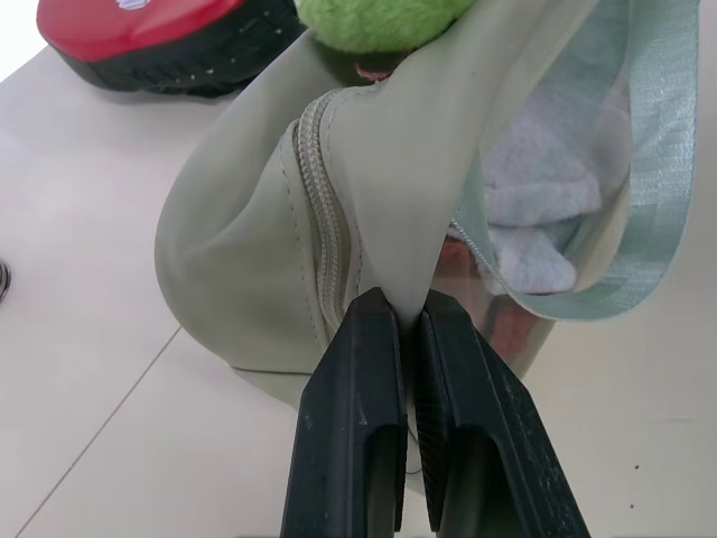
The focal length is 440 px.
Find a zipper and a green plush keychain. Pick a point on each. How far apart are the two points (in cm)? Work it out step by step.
Zipper: pixel (327, 212), depth: about 10.4 cm
Green plush keychain: pixel (360, 27), depth: about 10.5 cm
Offset in the image plane: about 4.5 cm
Depth offset = 10.5 - 10.4 = 0.1 cm
Straight-line distance = sqrt(offset in the image plane^2 + depth offset^2) = sqrt(4.5^2 + 0.1^2) = 4.5 cm
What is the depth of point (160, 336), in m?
0.256
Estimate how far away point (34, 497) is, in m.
0.224
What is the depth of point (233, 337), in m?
0.141
